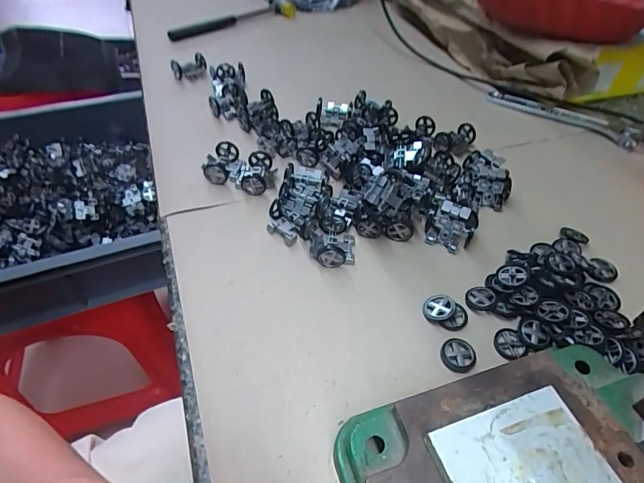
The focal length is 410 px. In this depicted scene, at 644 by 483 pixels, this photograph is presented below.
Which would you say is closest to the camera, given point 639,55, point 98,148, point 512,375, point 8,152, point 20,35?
point 512,375

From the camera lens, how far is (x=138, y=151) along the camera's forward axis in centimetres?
79.5

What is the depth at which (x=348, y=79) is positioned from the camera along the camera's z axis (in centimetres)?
101.9

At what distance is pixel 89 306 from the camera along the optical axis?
2.014ft

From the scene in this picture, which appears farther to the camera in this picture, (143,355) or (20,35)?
(20,35)

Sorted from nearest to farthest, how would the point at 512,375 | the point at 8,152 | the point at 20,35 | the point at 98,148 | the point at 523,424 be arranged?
the point at 523,424 → the point at 512,375 → the point at 8,152 → the point at 98,148 → the point at 20,35

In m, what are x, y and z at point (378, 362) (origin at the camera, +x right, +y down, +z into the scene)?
(0.046, 0.099, 0.331)

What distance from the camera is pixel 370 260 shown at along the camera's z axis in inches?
15.85

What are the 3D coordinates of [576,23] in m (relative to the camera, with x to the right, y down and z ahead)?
(0.315, -0.270, 0.504)

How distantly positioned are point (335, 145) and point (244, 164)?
0.358 feet

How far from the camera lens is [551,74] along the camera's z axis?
0.544 metres

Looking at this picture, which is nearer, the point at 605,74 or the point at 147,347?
the point at 605,74

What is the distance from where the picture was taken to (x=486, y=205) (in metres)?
0.456

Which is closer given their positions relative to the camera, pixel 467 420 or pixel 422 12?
pixel 467 420

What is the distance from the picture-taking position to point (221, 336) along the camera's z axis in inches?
13.31

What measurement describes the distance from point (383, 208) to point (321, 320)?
0.124m

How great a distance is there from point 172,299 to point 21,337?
17.33 inches

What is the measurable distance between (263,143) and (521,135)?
0.353m

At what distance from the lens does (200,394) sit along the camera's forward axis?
0.306 metres

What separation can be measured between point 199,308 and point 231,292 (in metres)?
0.031

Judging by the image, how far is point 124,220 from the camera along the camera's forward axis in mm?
690

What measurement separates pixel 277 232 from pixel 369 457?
0.738ft

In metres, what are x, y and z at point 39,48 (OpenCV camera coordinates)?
(-0.783, -0.533, 1.124)
